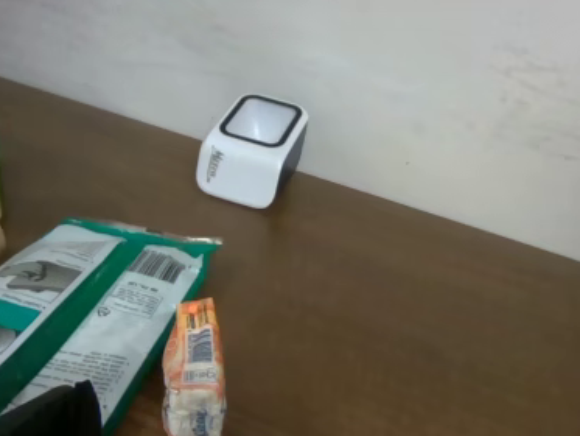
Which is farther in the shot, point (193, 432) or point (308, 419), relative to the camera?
point (308, 419)

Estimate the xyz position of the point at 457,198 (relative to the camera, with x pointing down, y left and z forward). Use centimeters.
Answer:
(-2.4, -20.7, 60.6)

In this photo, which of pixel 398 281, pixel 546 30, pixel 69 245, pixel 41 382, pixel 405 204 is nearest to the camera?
pixel 41 382

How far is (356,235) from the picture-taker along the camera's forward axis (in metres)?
0.539

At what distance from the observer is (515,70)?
530mm

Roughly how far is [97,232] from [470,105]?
41.0cm

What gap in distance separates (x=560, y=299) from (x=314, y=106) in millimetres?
359

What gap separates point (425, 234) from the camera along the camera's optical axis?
570 mm

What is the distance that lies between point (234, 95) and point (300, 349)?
398 mm

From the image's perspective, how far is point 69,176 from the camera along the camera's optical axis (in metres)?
0.550

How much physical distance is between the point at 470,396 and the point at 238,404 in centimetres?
16.6

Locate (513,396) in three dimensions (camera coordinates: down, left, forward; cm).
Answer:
(13.2, -16.6, 35.6)

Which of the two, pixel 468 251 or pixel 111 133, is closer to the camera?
pixel 468 251

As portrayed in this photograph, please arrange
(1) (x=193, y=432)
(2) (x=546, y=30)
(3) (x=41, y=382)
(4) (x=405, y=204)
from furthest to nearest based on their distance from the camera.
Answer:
(4) (x=405, y=204) → (2) (x=546, y=30) → (3) (x=41, y=382) → (1) (x=193, y=432)

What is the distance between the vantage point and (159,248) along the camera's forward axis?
1.383ft

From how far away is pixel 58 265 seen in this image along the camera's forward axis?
1.239 feet

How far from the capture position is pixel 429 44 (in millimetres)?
554

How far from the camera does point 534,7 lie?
1.645 feet

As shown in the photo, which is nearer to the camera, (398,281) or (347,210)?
(398,281)

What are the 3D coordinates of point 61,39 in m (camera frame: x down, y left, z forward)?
(-0.245, 0.313, 0.731)

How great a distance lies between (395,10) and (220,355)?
438 mm

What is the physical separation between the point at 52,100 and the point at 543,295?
689mm

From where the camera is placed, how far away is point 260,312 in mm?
401
